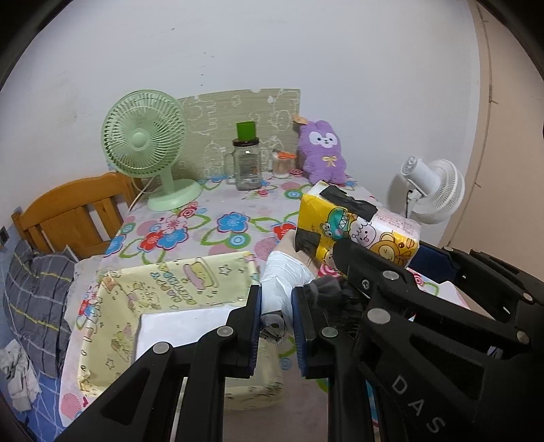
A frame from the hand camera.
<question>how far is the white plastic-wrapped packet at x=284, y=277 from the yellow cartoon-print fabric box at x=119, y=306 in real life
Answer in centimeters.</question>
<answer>22 cm</answer>
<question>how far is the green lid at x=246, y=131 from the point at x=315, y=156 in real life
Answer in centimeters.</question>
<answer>21 cm</answer>
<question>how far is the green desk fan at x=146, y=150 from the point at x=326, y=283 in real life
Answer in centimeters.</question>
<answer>44 cm</answer>
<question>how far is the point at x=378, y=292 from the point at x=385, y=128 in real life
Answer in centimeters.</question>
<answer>84 cm</answer>
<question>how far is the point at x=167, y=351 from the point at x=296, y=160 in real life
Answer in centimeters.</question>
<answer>71 cm</answer>
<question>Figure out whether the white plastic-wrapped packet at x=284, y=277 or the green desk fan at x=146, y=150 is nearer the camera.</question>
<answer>The white plastic-wrapped packet</answer>
